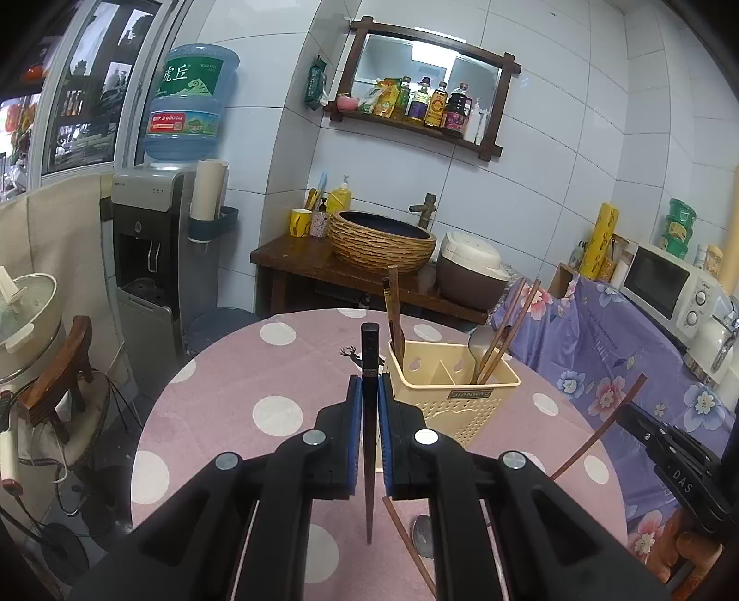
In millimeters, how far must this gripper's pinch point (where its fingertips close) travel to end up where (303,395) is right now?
296

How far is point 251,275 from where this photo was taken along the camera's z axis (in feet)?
3.165

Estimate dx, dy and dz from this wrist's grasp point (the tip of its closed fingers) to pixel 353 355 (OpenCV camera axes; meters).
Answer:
(-0.031, 0.048, 0.384)

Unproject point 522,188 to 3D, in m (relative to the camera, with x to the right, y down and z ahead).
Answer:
(0.698, -0.557, 1.077)

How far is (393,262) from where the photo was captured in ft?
2.874

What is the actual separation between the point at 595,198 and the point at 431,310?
3.646 feet

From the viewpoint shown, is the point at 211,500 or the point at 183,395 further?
the point at 183,395

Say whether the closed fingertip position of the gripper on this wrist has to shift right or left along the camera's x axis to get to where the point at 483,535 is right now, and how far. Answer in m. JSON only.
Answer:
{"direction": "right", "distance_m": 0.024}

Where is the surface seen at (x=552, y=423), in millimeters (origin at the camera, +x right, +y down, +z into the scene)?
(358, 222, 438)

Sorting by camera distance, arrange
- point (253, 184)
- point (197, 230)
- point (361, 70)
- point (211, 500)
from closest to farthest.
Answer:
1. point (211, 500)
2. point (197, 230)
3. point (253, 184)
4. point (361, 70)

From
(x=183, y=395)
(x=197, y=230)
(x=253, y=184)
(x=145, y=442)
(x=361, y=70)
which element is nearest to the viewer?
(x=145, y=442)

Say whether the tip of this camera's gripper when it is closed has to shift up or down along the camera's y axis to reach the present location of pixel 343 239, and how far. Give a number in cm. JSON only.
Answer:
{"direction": "up", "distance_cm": 25.9}

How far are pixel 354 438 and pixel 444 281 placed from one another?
0.816 metres

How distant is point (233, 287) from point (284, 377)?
72.3cm

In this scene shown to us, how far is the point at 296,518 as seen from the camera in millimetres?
49

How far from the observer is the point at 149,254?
670 mm

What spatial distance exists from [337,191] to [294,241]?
29.4cm

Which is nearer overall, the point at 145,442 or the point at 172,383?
the point at 145,442

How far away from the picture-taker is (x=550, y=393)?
0.528 metres

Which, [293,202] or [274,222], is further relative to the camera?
[293,202]

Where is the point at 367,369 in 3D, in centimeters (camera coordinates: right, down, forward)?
(-0.1, 2.5, 11.6)

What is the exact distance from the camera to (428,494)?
66mm

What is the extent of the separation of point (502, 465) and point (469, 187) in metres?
1.268

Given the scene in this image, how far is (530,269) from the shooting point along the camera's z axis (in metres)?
1.238

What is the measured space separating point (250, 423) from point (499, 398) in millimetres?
304

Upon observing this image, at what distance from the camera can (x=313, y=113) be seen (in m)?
0.932

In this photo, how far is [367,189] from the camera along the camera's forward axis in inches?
46.19
